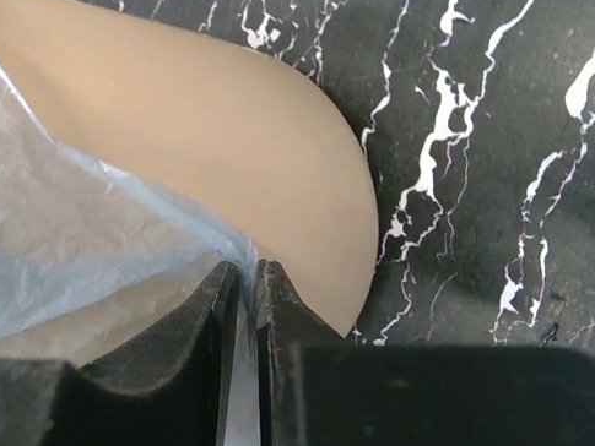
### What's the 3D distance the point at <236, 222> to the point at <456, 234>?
5.1 inches

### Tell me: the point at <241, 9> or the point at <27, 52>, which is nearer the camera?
the point at <27, 52>

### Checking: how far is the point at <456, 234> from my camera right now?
10.9 inches

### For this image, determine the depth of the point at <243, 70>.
9.2 inches

